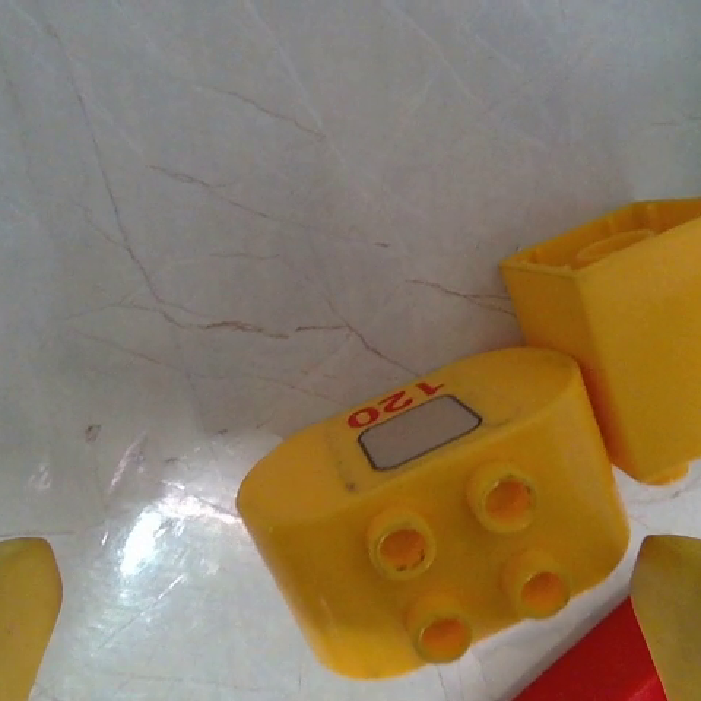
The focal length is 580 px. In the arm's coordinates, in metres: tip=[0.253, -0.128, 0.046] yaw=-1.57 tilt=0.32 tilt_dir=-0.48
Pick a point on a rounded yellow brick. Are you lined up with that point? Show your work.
Rounded yellow brick: pixel (428, 548)
Going straight down, the gripper lands at: (344, 569)
Offset right in the picture ≈ 0.011 m
Offset up in the picture ≈ 0.009 m
Picture right, in the arm's axes = (cos(yaw), sin(yaw)) = (cos(-1.57), sin(-1.57)) = (0.001, -1.000)
Picture up, in the arm's axes = (-sin(yaw), cos(yaw)) = (1.000, 0.001)
Move = offset right × picture right + offset up × picture up = 0.011 × (0.001, -1.000) + 0.009 × (1.000, 0.001) = (0.009, -0.011) m
Target = tip + move = (0.253, -0.128) + (0.009, -0.011) = (0.262, -0.139) m
Distance to move = √(0.009² + (-0.011)²) = 0.014 m
Lined up (within 0.02 m)? 0.014 < 0.02, so yes
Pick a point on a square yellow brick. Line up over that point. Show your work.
Square yellow brick: pixel (662, 336)
Going straight down, the gripper lands at: (344, 569)
Offset right in the picture ≈ 0.050 m
Offset up in the picture ≈ 0.037 m
Picture right, in the arm's axes = (cos(yaw), sin(yaw)) = (cos(-1.57), sin(-1.57)) = (0.001, -1.000)
Picture up, in the arm's axes = (-sin(yaw), cos(yaw)) = (1.000, 0.001)
Move = offset right × picture right + offset up × picture up = 0.050 × (0.001, -1.000) + 0.037 × (1.000, 0.001) = (0.037, -0.050) m
Target = tip + move = (0.253, -0.128) + (0.037, -0.050) = (0.290, -0.178) m
Distance to move = √(0.037² + (-0.050)²) = 0.062 m
Lined up before the move (within 0.02 m)? 0.062 ≥ 0.02, so no
